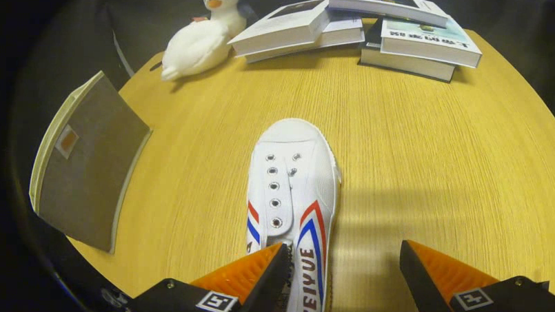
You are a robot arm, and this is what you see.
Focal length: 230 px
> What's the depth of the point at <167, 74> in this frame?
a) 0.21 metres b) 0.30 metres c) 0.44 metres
c
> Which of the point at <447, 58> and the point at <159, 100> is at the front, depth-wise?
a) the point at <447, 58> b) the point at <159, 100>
a
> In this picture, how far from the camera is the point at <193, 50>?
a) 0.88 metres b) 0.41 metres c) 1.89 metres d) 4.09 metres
b
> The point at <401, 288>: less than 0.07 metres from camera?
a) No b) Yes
a
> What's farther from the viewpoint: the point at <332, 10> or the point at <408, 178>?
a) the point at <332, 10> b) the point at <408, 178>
a
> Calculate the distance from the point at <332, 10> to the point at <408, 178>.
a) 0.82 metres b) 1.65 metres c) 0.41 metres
c
